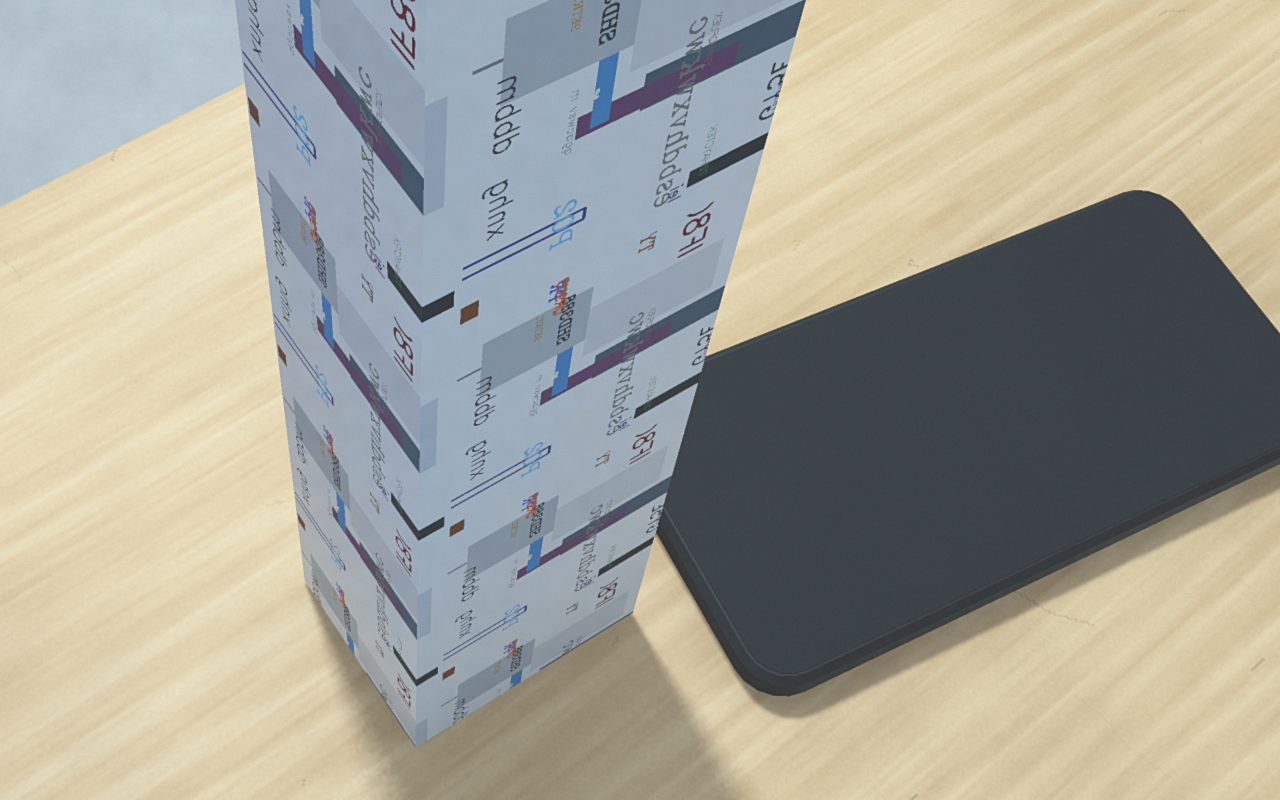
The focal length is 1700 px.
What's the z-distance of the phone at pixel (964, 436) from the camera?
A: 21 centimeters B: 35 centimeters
B

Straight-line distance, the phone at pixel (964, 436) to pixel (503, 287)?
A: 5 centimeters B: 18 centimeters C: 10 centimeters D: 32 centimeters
B

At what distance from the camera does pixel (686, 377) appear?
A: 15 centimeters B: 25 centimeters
B

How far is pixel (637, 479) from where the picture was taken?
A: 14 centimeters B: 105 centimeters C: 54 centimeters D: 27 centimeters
D

